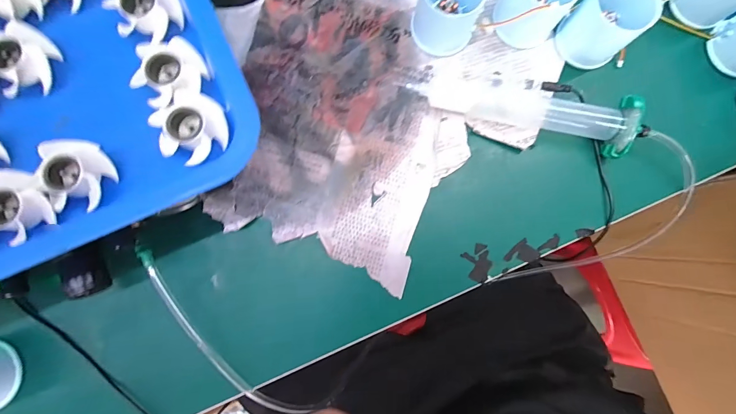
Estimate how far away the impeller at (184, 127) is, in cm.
21.1
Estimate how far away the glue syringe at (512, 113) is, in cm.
28.1
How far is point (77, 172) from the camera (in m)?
0.198
